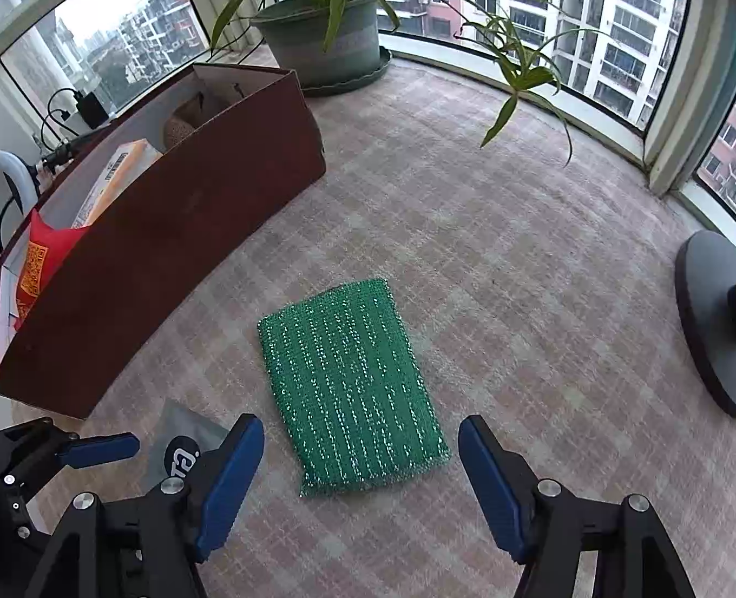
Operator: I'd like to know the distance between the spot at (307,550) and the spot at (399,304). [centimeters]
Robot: Somewhere around 15.8 cm.
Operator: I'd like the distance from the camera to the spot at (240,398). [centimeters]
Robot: 19.2 cm or so.
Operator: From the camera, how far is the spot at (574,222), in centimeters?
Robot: Maybe 22.3 cm.
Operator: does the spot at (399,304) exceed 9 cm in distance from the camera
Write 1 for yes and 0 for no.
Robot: 1
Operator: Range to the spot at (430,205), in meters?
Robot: Roughly 0.242 m.
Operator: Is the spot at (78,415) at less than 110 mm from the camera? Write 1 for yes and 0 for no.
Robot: 0
